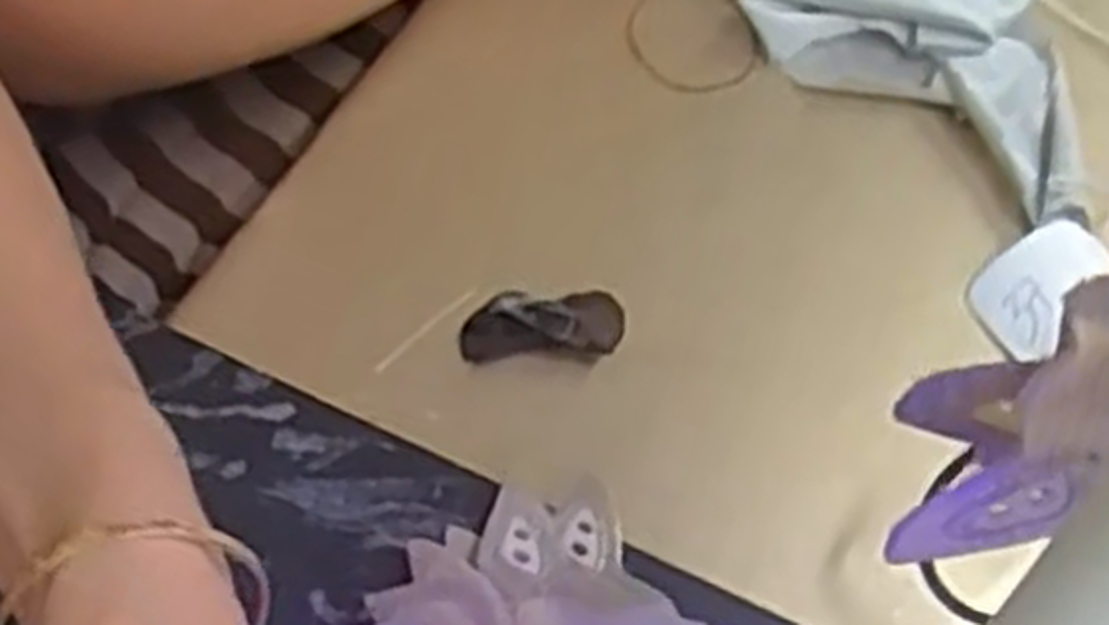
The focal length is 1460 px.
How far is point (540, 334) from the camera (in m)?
0.447
